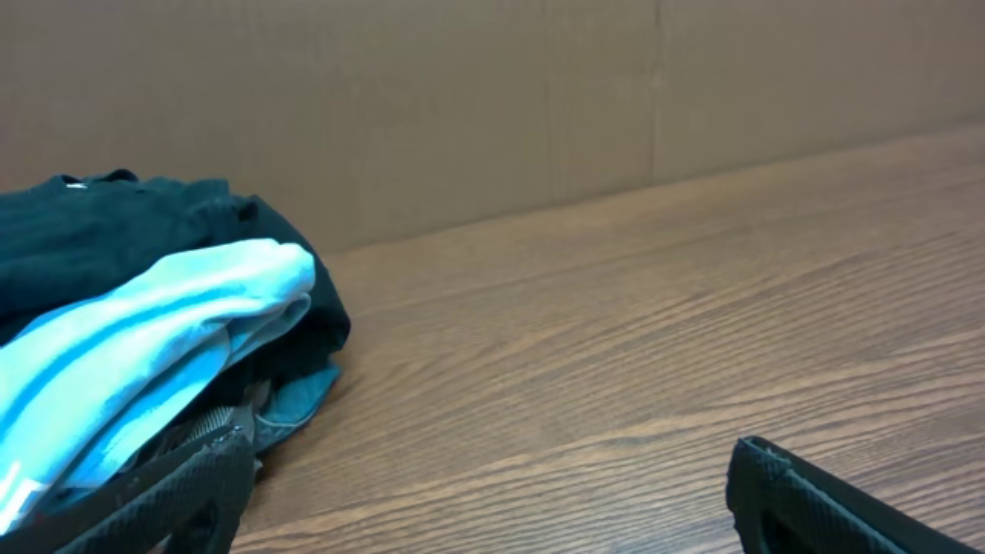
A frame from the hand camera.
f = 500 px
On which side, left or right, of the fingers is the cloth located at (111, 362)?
Left.

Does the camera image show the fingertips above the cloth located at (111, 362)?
No.

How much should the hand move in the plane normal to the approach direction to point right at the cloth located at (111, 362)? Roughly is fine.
Left: 18 cm; down: 7 cm.

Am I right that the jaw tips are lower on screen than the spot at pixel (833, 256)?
Yes.

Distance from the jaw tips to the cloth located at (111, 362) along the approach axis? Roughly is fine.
About 12 cm.

